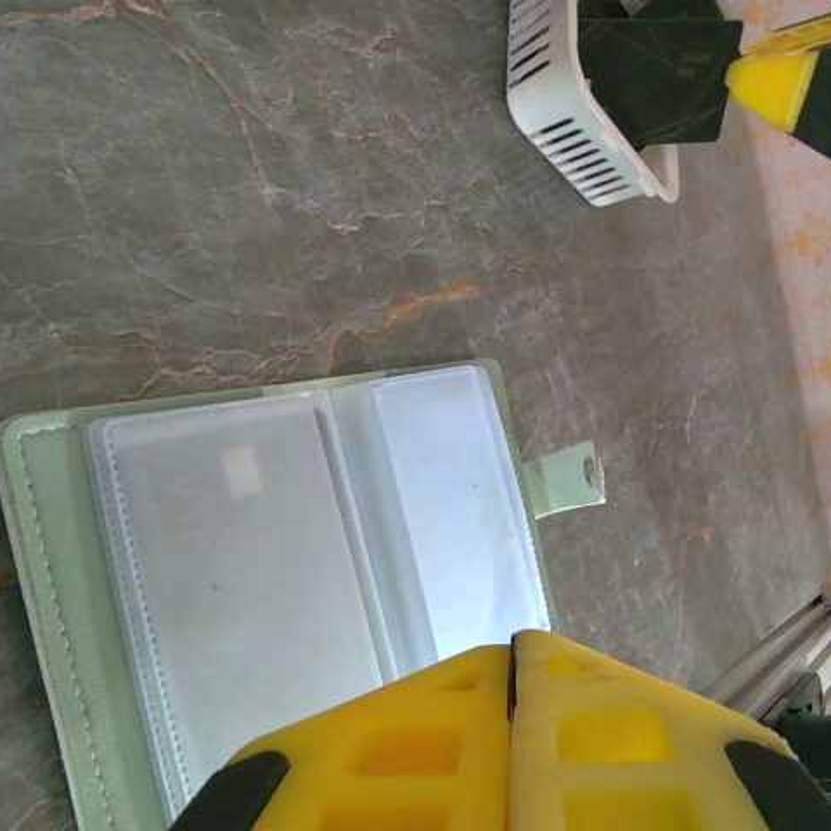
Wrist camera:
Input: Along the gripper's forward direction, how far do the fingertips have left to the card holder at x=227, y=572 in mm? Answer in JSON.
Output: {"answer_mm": 44}
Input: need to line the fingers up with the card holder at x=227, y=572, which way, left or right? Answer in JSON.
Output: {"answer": "left"}
